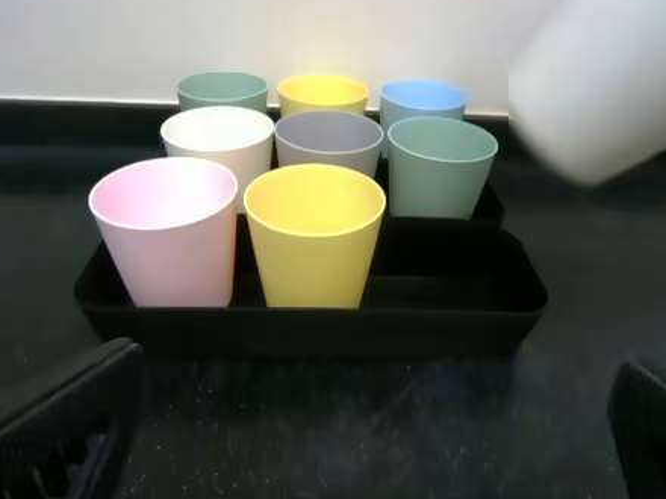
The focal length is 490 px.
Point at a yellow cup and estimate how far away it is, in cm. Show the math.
Location: (314, 203)
Edges: (312, 305), (315, 164)
Size in pixels = √((315 − 312)² + (305 − 164)²) = 141 px
Physical size ≈ 8.1 cm
Depth = focal length × physical size ÷ size in pixels = 490 × 8.1 ÷ 141 = 28.1 cm
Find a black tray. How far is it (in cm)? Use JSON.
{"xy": [456, 297], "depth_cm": 33.9}
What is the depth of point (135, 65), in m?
0.466
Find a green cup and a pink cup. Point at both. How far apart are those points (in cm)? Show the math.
Green cup: at (456, 171), depth ≈ 32.9 cm
Pink cup: at (162, 201), depth ≈ 29.0 cm
Offset in the image plane ≈ 18.3 cm
Depth offset = 32.9 − 29.0 = 3.9 cm
Straight-line distance = √(offset in the image plane² + depth offset²) = √(18.3² + 3.9²) = 18.7 cm
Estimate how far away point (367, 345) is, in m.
0.278
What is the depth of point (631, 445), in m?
0.083
